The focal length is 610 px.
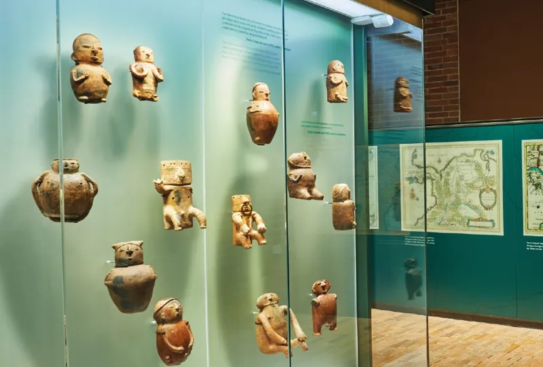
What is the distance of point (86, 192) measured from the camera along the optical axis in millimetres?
2357

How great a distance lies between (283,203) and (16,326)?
1395 mm

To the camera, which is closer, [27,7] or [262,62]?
[27,7]

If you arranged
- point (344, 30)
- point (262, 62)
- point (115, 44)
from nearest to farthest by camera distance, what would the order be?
point (115, 44), point (262, 62), point (344, 30)

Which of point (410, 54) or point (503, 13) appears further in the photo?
point (503, 13)

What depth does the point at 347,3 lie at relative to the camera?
3.66m

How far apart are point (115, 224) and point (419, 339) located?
2496mm

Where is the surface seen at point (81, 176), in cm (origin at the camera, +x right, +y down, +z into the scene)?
(-74, -3, 237)

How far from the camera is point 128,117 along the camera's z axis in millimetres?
2711

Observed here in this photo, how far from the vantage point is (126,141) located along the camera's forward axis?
8.88ft

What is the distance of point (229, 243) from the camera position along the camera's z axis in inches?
123

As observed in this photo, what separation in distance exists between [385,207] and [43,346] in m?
2.33

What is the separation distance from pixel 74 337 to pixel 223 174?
43.2 inches

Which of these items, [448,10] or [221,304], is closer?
[221,304]

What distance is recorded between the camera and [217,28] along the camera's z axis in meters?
3.08

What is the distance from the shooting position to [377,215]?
157 inches

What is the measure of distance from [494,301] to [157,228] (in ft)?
14.5

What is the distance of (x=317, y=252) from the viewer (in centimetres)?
355

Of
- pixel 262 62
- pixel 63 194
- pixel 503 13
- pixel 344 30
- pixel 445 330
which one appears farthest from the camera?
pixel 503 13

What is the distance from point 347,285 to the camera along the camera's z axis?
3893mm

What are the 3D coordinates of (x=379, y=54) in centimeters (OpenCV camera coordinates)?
(70, -83, 394)

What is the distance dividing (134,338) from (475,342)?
3678mm

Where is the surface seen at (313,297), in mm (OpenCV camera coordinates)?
(242, 649, 3477)
